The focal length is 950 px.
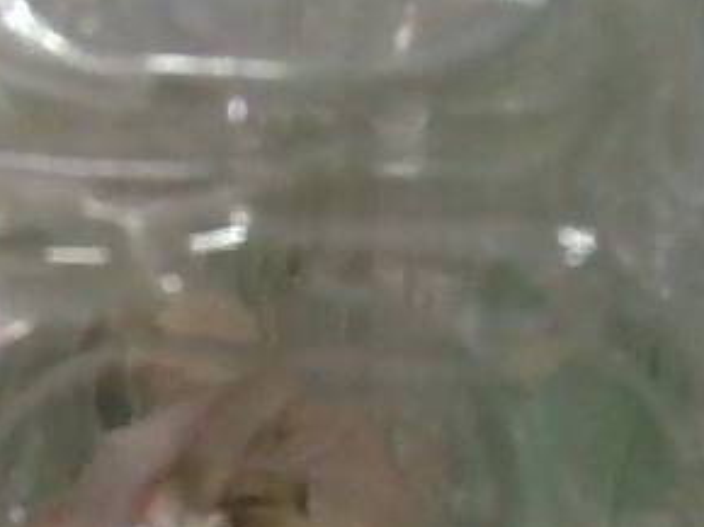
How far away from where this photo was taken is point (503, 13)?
1.015 ft

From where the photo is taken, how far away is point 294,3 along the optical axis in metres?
0.306

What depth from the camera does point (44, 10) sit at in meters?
0.287

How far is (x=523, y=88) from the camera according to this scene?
30.7cm
